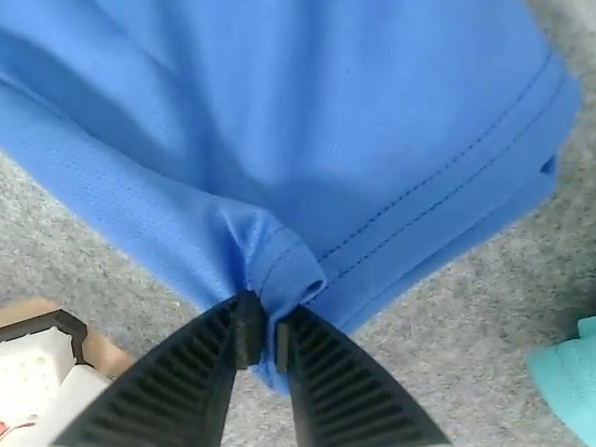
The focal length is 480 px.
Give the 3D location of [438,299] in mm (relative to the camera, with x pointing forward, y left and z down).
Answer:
(200, -58, 32)

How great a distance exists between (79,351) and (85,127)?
5.06 inches

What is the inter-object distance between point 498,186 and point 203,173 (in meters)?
0.095

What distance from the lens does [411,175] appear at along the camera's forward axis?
0.157 meters

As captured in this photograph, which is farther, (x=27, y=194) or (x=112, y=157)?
(x=27, y=194)

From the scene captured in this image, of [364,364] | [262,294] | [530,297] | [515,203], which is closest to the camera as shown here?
[364,364]

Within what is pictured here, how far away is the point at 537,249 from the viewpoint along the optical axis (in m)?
0.184

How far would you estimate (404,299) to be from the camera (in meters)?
0.202

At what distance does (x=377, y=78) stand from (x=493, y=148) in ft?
0.136

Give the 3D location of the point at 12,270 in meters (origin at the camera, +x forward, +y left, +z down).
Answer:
(0.216, 0.127, 0.021)

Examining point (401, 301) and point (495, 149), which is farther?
point (401, 301)

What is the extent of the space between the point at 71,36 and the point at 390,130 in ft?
0.338

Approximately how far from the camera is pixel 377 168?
0.517ft

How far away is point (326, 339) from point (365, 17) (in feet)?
0.297

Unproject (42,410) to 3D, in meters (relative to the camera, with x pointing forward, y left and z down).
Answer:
(0.235, 0.123, 0.091)

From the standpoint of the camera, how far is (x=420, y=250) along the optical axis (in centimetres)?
15.8

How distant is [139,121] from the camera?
160 millimetres

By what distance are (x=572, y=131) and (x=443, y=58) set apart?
0.181 ft

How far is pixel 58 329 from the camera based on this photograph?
0.228 m

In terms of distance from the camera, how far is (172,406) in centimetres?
9.0

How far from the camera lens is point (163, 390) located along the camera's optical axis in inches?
3.68

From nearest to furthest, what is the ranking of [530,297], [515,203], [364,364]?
[364,364], [515,203], [530,297]

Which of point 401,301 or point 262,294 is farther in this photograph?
point 401,301
